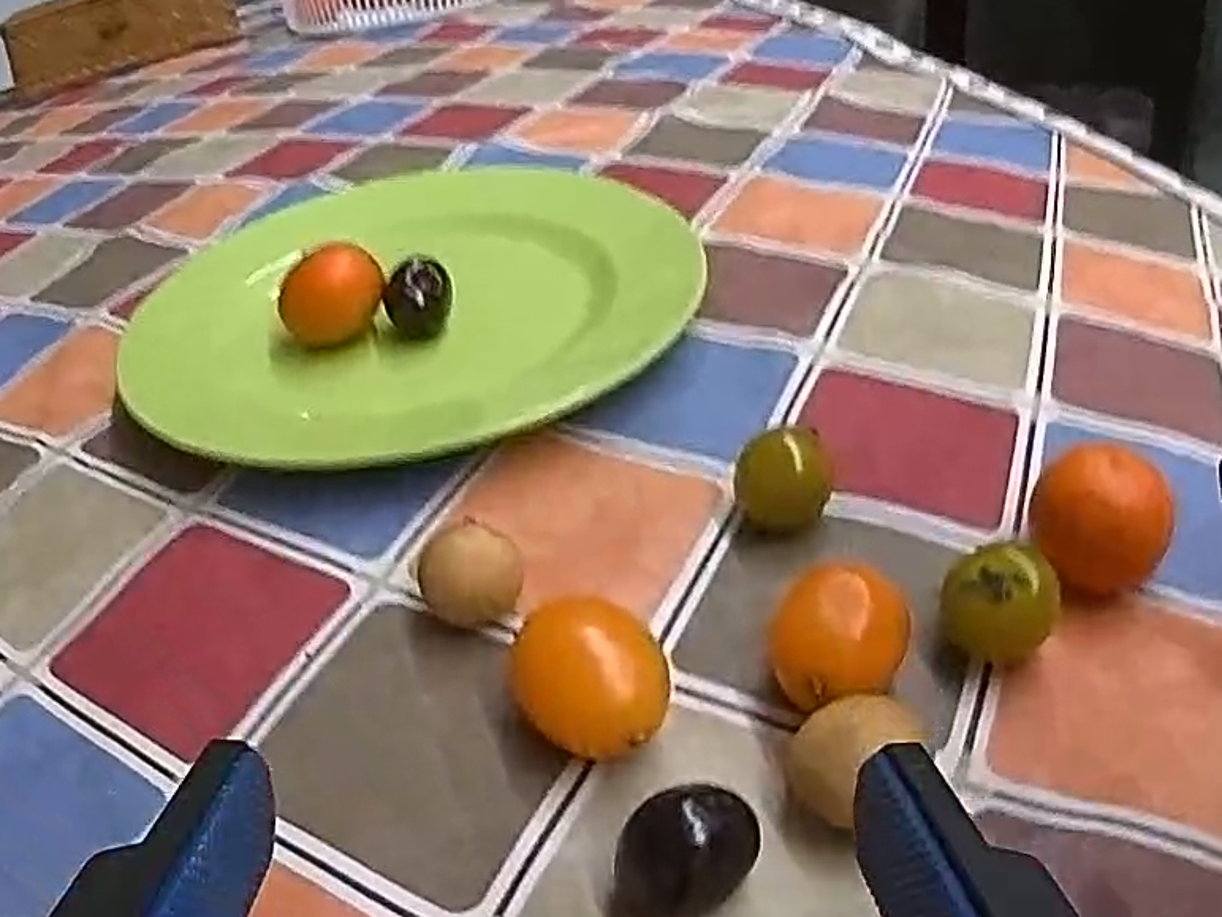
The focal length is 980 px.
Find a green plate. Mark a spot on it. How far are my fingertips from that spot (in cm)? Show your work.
Where the fingertips would meet: pixel (562, 755), depth ~ 13.1 cm
Green plate: pixel (578, 279), depth ~ 36.8 cm
Forward = object depth - fingertip depth = 36.8 - 13.1 = 23.7 cm
Right of the fingertips ~ 0.6 cm
Down from the fingertips ~ -12.0 cm
Straight-line distance = sqrt(forward**2 + right**2 + down**2) = sqrt(23.7**2 + 0.6**2 + (-12.0)**2) = 26.6 cm
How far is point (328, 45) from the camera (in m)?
0.800
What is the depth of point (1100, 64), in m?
2.032
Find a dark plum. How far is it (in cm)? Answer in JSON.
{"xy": [684, 859], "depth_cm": 16.5}
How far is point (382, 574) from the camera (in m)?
0.260
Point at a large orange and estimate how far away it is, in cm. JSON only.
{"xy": [1097, 501], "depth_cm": 21.4}
